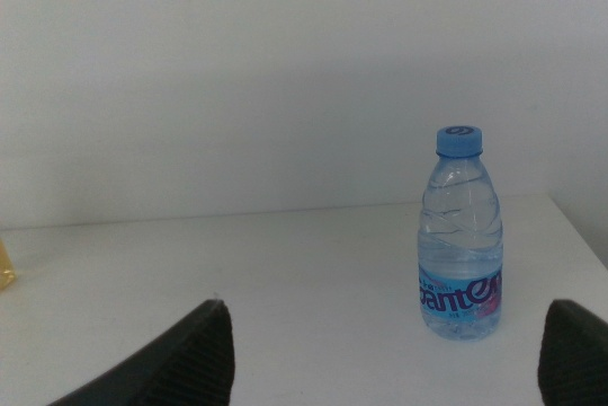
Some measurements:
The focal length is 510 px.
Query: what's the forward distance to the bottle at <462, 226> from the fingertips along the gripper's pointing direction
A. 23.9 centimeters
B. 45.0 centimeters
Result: A
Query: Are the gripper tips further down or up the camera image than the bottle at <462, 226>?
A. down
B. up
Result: A
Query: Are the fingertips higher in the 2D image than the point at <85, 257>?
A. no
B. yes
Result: A
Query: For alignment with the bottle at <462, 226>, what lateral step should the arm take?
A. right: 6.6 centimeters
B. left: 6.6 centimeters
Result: A
